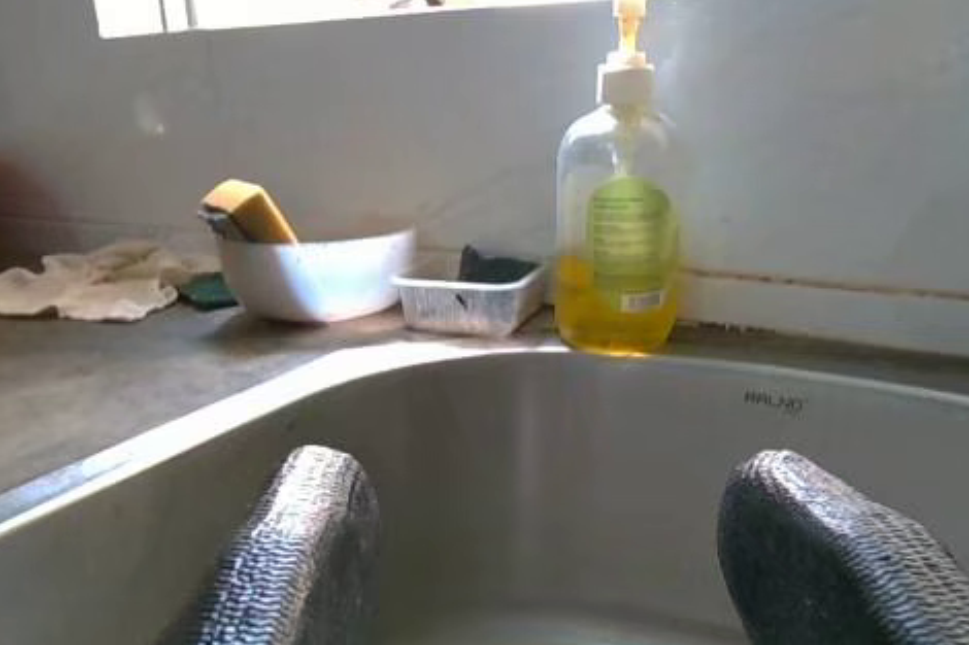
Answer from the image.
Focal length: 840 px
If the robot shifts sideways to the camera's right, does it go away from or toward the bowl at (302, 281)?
Away from
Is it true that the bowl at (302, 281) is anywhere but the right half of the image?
Yes
